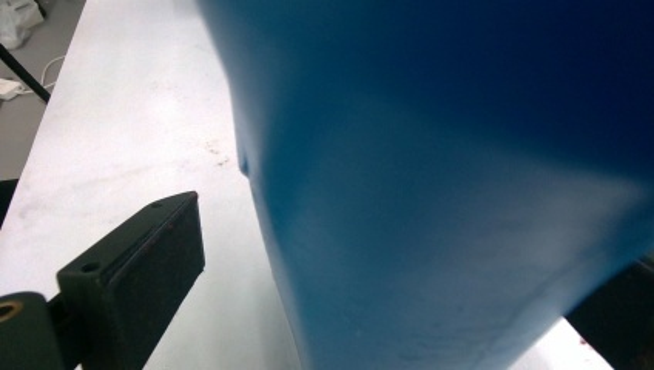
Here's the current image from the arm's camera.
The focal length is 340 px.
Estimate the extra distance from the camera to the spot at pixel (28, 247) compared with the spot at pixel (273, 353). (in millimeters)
approximately 31 mm

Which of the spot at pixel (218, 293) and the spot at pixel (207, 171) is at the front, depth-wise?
the spot at pixel (218, 293)

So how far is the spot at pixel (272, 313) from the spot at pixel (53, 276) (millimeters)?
approximately 113 mm

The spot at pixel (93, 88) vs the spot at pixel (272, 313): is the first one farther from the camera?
yep

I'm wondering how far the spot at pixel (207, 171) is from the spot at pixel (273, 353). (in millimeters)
approximately 120 mm

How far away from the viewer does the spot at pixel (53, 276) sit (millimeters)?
approximately 166 mm

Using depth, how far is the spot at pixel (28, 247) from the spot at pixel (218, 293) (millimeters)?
approximately 108 mm

